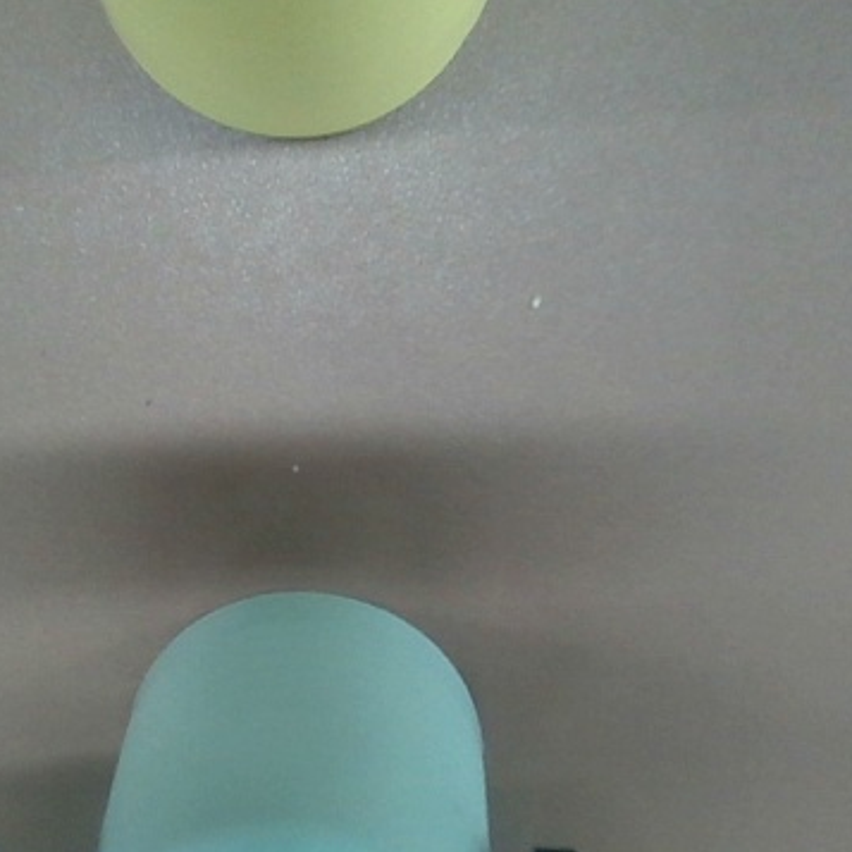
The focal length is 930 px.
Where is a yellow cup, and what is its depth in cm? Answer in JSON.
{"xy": [289, 48], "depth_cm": 13.8}
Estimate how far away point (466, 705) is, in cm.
19.0
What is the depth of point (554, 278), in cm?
17.9
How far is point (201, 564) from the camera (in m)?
0.191
